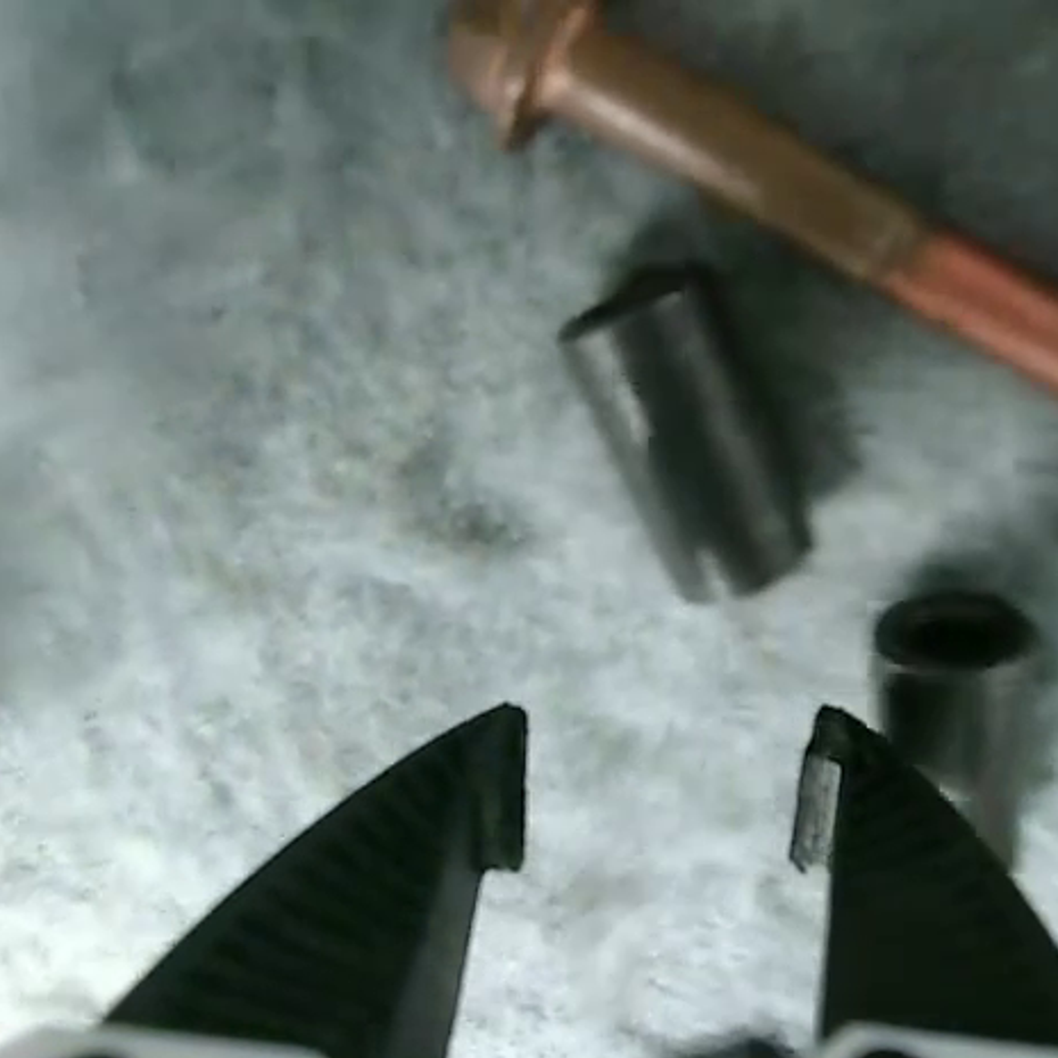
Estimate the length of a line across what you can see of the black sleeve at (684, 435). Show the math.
Actual size ≈ 1.8 cm
Opposite edges: (618, 468), (768, 396)
Size in pixels = √((768 - 618)² + (468 - 396)²) = 166 px
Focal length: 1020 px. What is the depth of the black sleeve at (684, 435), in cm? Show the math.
Distance from the camera = focal length × actual size / size in pixels = 1020 × 1.8 / 166 = 11.1 cm
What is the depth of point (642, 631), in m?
0.138
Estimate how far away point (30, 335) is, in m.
0.141
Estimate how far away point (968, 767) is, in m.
0.117
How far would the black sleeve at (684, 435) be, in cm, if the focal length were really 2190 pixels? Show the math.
Distance from the camera = focal length × actual size / size in pixels = 2190 × 1.8 / 166 = 23.7 cm
